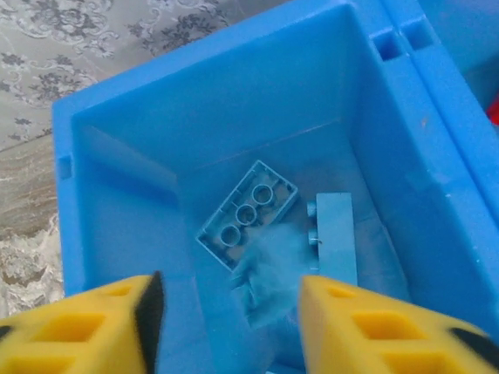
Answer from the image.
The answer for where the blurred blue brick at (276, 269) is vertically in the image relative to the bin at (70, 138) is down.
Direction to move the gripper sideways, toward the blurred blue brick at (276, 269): right.
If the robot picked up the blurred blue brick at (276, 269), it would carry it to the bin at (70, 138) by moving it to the left in the frame.
